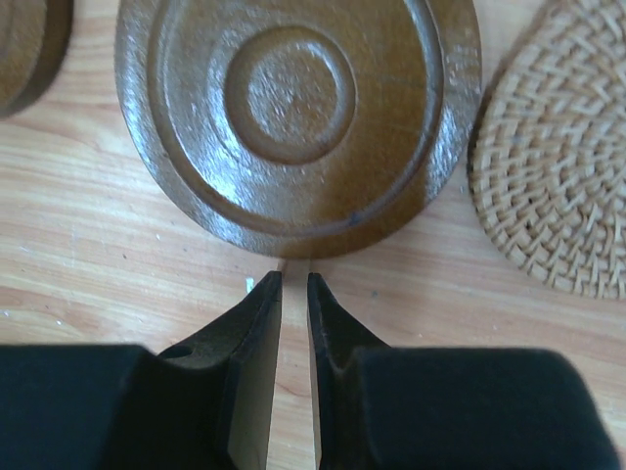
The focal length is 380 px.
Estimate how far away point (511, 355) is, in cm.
3.3
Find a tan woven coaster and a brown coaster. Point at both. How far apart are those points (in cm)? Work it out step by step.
Tan woven coaster: at (549, 165), depth ≈ 11.6 cm
Brown coaster: at (300, 124), depth ≈ 11.8 cm
Gap in the image plane ≈ 7.8 cm
Depth gap = 11.8 - 11.6 = 0.2 cm
Distance = sqrt(gap in the image plane^2 + depth gap^2) = sqrt(7.8^2 + 0.2^2) = 7.8 cm
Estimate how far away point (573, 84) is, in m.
0.107
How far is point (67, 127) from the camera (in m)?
0.141
